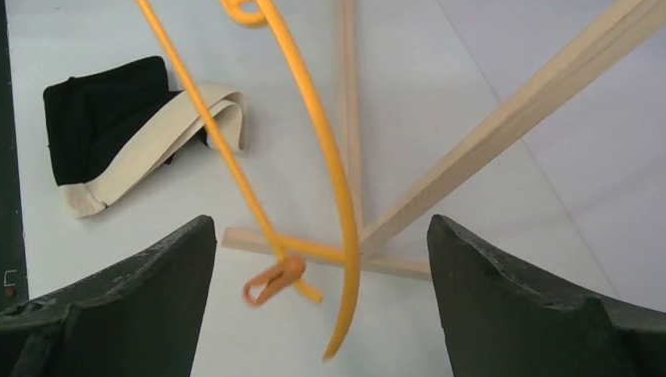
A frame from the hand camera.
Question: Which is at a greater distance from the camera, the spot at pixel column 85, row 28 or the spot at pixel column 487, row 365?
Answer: Farther: the spot at pixel column 85, row 28

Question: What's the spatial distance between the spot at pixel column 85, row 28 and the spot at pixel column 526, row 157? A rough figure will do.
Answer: The distance is about 66cm.

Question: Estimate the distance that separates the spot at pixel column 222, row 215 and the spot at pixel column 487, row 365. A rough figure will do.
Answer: Approximately 38cm.

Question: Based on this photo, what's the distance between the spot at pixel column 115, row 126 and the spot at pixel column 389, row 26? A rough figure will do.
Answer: approx 50cm

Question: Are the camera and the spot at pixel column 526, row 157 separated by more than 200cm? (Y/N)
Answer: N

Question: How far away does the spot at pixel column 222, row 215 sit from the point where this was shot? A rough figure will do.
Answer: About 45cm.

